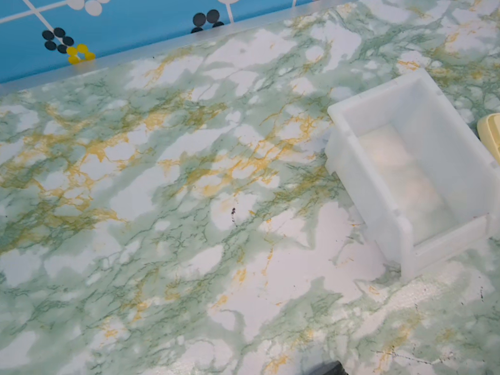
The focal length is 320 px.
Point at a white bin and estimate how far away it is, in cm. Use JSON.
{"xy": [425, 181], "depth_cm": 39.2}
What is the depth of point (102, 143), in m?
0.415
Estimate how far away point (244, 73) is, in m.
0.451
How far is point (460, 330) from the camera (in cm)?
33.6
